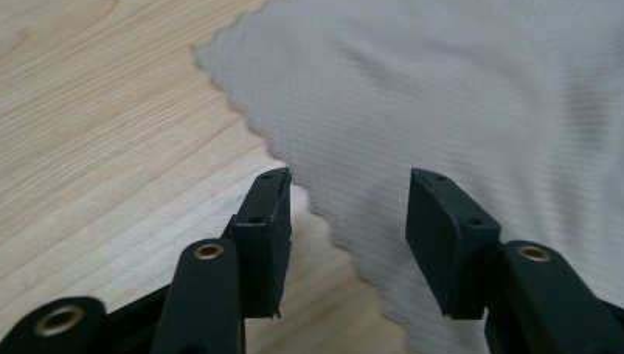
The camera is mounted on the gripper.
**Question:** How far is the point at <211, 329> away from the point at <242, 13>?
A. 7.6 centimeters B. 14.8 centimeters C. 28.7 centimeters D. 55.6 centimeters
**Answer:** B.

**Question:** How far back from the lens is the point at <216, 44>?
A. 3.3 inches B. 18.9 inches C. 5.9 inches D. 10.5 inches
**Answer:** C.

